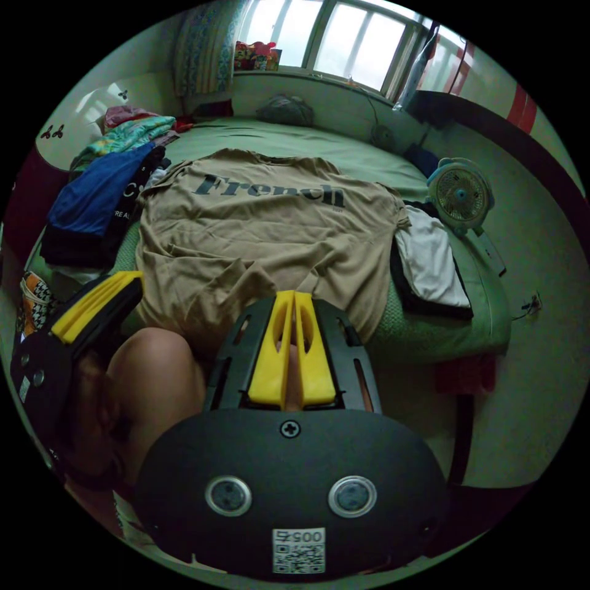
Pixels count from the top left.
Q: What depth does the camera see the spot at (440,266) at?
1) 0.203 meters
2) 0.520 meters
3) 0.325 meters
4) 0.127 meters
A: 3
Q: the spot at (337,224) further than 0.2 meters from cam
1) No
2) Yes
A: 2
Q: Please tell me the depth of the spot at (366,329) as seen from the camera.
1) 0.157 meters
2) 0.269 meters
A: 2
Q: which one closer to camera, the spot at (189,247) or the spot at (247,220)?
1) the spot at (247,220)
2) the spot at (189,247)
A: 2
Q: Next, the distance between the spot at (236,170) and the spot at (366,329).
1) 0.515 meters
2) 1.091 meters
A: 1
Q: What's the spatial distance between the spot at (409,207) and the spot at (247,220)?
1) 0.279 meters
2) 0.713 meters
3) 0.446 meters
4) 0.174 meters
A: 3
